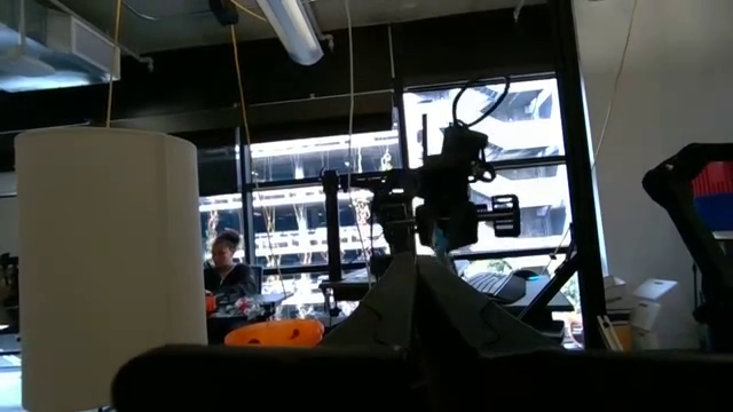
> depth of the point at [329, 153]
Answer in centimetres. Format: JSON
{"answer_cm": 340.4}
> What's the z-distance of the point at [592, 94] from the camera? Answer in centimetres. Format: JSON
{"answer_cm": 292.0}
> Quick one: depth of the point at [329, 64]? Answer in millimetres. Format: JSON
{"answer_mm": 3363}
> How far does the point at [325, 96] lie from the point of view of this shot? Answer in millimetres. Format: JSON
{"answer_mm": 3369}
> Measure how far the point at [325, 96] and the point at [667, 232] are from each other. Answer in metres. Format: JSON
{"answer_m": 3.024}
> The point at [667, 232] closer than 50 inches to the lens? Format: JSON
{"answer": false}
